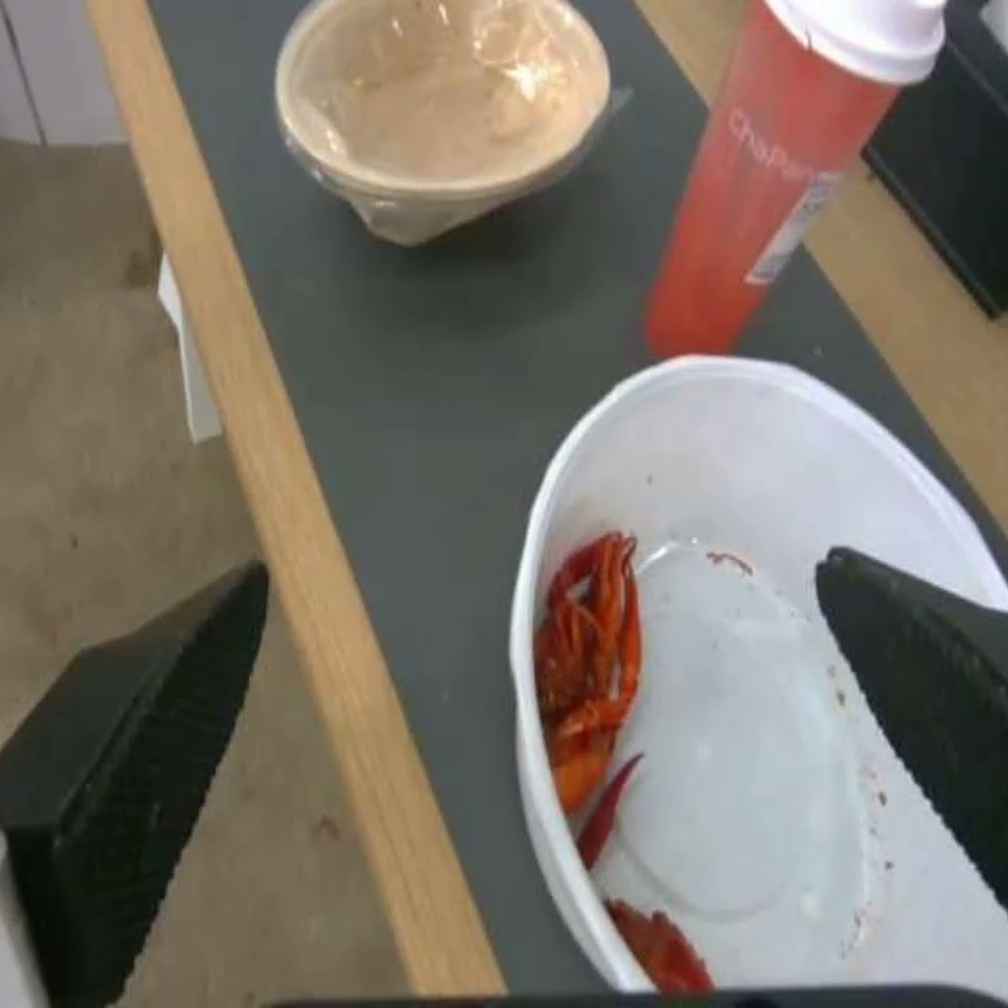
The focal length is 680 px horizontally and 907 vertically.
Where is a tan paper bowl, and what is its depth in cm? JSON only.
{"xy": [443, 107], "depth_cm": 45.0}
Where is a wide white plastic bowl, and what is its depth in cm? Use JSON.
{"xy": [765, 699], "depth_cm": 36.0}
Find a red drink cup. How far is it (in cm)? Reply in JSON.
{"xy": [780, 182], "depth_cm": 33.0}
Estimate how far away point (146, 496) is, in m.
1.127
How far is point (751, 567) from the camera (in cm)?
38.7
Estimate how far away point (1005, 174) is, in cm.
50.8
